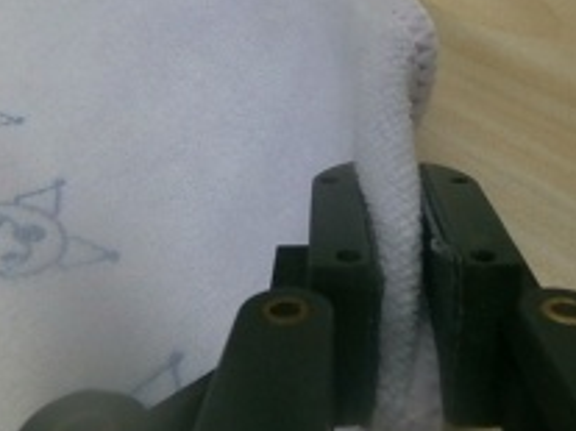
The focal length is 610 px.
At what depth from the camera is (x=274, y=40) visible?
0.474 feet

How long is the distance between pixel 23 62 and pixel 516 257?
15.1 centimetres

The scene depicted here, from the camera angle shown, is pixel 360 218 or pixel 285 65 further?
pixel 285 65

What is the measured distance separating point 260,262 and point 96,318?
0.035 meters

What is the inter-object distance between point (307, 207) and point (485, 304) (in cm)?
5.2

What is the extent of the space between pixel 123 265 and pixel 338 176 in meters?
0.055

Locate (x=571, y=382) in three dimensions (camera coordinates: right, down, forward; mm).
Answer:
(27, 16, 56)

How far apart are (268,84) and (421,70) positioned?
0.037m

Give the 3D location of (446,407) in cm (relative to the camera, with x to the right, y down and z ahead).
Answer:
(2.1, 2.5, 7.9)

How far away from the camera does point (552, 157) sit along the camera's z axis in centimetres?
12.2

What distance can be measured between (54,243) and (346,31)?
0.259 feet

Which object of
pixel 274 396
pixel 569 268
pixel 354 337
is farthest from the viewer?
pixel 569 268

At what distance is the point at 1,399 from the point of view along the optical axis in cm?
11.6

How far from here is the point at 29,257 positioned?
0.445 ft

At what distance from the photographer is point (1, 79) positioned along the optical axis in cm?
17.3

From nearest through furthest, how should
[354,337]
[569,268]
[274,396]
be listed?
[274,396] < [354,337] < [569,268]

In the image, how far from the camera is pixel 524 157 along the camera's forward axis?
0.406 ft

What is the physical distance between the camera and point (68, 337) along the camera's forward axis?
12.2cm

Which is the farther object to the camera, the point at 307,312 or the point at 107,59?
the point at 107,59

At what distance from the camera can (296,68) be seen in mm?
137

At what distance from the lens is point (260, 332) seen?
67 millimetres

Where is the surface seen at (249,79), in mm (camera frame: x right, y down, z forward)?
(-9, -33, 144)
